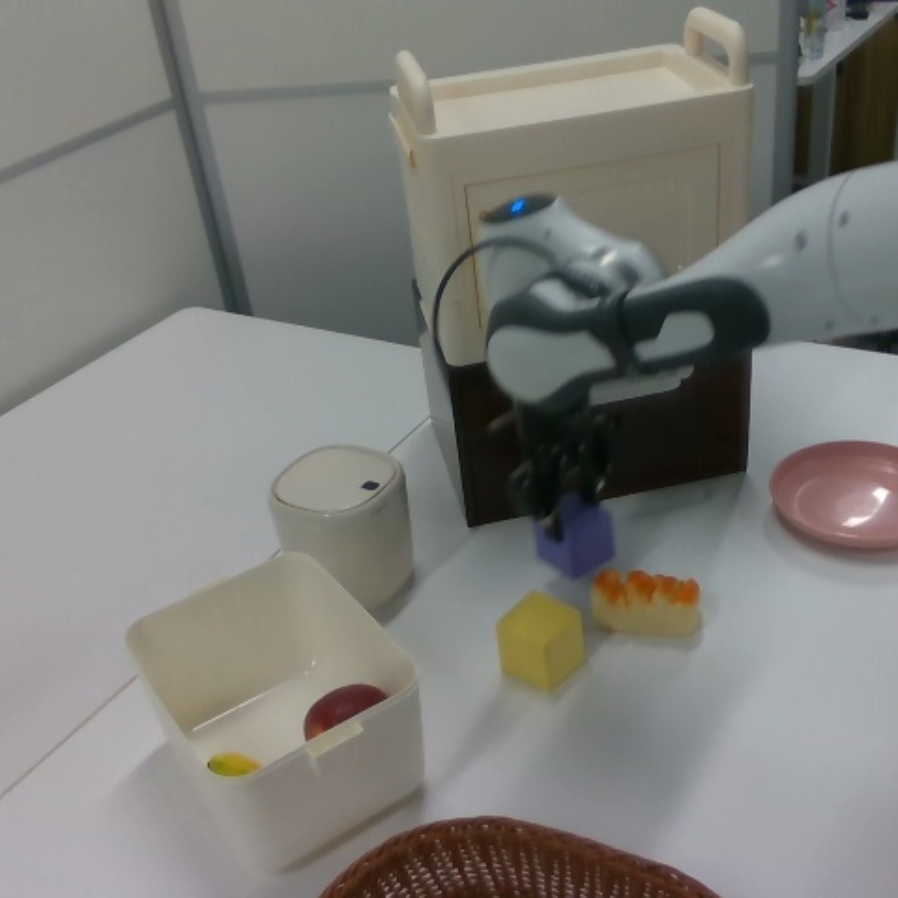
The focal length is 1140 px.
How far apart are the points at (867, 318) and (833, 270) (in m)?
0.04
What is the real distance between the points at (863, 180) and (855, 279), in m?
0.07
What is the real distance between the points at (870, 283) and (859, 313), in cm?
2.9
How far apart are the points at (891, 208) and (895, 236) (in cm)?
1.8
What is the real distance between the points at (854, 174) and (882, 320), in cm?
9.9
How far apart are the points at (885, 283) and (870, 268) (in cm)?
1.3
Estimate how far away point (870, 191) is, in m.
0.73
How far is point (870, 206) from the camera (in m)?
0.72
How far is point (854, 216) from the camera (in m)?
0.73
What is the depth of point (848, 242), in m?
0.73
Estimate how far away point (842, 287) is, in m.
0.74
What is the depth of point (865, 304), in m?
0.74
